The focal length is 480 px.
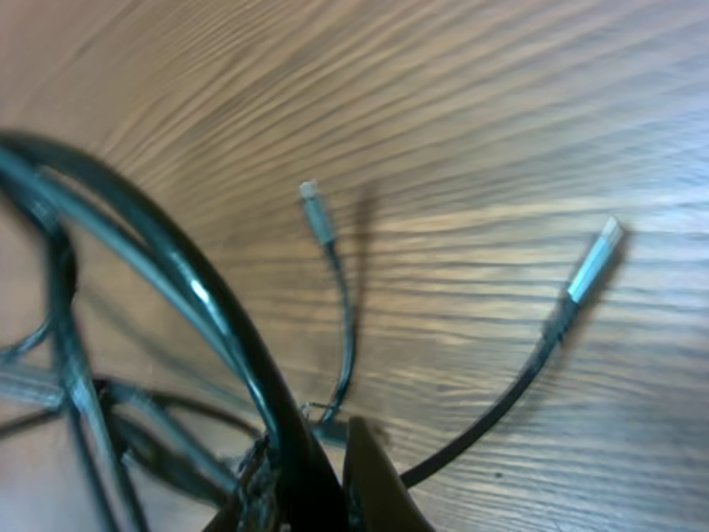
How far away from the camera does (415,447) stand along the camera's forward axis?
21.6 centimetres

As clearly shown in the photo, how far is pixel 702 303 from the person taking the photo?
15.1 centimetres

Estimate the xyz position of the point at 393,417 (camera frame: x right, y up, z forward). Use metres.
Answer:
(0.018, -0.070, 0.223)

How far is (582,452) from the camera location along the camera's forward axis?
173mm

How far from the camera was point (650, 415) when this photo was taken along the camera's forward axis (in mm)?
160

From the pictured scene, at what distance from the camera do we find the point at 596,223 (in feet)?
0.556

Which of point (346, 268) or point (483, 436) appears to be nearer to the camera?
point (483, 436)

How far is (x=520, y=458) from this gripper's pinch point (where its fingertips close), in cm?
12.1

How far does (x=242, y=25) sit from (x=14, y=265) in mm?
457

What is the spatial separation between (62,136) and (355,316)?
0.403 meters

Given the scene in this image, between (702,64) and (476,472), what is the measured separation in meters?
0.165

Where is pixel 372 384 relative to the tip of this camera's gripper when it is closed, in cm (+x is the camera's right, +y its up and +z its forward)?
(1.2, -2.3, 13.5)

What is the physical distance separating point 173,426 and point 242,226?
152mm

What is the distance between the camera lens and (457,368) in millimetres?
203

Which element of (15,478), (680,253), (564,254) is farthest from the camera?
(15,478)

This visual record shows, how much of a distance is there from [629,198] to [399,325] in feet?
0.343

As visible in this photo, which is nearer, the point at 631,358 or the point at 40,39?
the point at 631,358

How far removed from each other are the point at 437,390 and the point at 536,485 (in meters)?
0.051

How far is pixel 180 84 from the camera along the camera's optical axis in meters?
0.331

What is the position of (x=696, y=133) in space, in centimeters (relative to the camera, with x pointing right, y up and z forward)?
(10.6, 4.1, 15.2)

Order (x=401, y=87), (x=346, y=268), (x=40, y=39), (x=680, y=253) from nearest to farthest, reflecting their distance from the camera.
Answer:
1. (x=680, y=253)
2. (x=401, y=87)
3. (x=346, y=268)
4. (x=40, y=39)

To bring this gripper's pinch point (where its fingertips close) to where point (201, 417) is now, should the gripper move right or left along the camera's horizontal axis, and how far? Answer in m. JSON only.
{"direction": "left", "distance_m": 0.099}

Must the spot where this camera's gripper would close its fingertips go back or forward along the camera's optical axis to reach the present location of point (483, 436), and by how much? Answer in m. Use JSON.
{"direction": "forward", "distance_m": 0.101}

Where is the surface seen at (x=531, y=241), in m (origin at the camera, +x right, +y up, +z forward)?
(0.066, 0.009, 0.183)

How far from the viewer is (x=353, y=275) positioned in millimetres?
237

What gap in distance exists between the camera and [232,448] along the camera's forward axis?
0.969ft

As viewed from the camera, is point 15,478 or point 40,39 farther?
point 15,478
